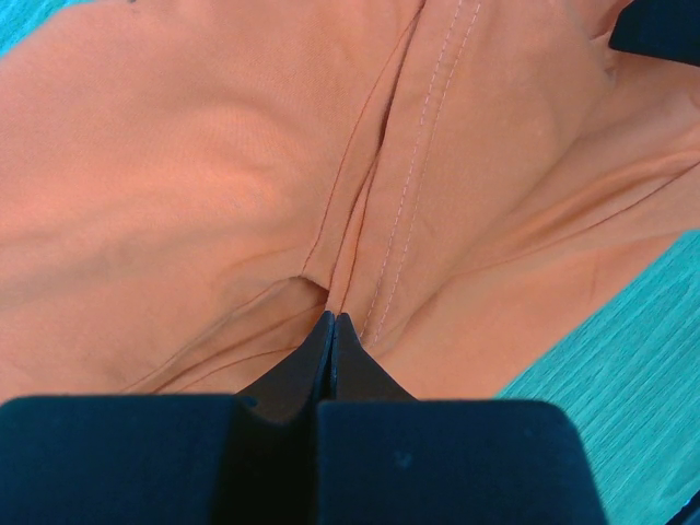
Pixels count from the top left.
Work out how far the surface at (372,378) is from the camera's viewpoint. Answer in cm. Just the number.
8.7

I wonder if the surface at (611,436) is further away from the camera than the surface at (341,117).
Yes.

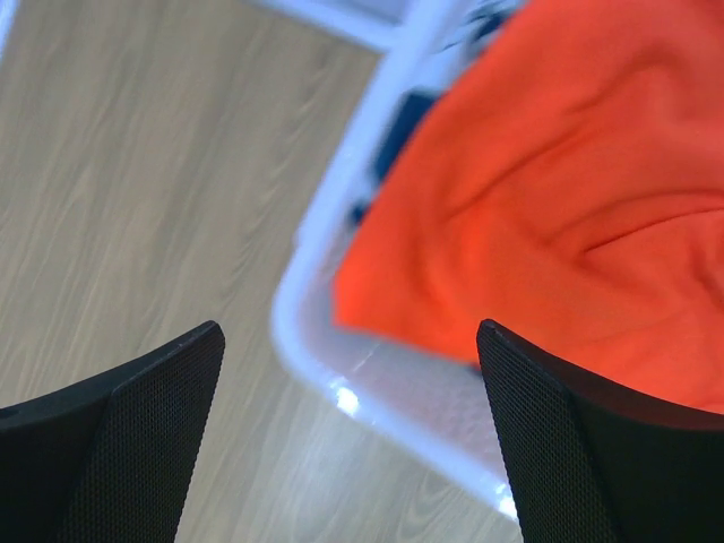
Work out how far the surface at (358,40) is from the camera's viewpoint. Answer in cm. Just the number.
32.7

I wonder if the surface at (699,137) is further away from the camera than the surface at (272,50).
No.

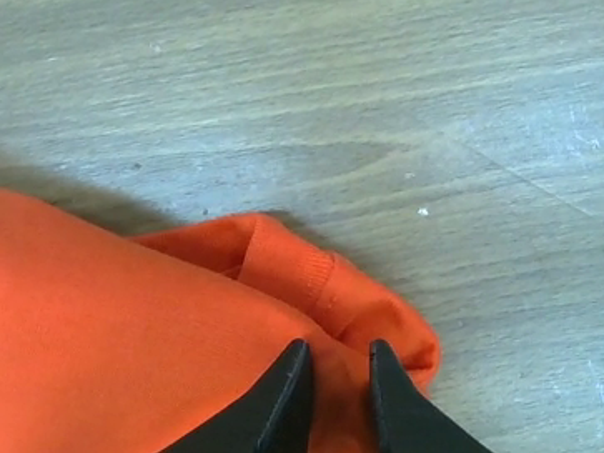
Work out how far the surface at (35,35) is from the camera's viewpoint. Answer in cm. Just the number.
19.7

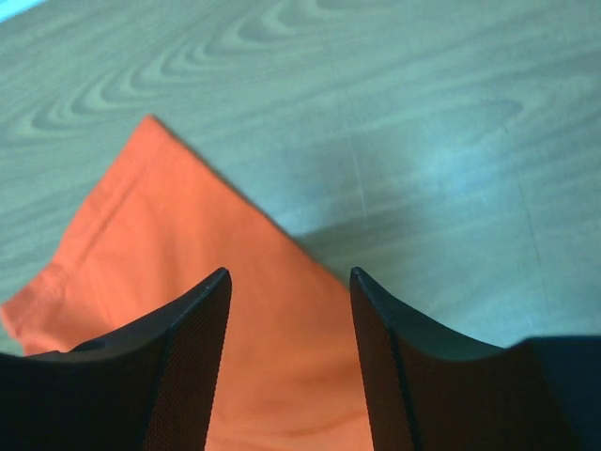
Work out how far the surface at (18,294) is from the camera's viewpoint. Answer in cm. Just the number.
23.2

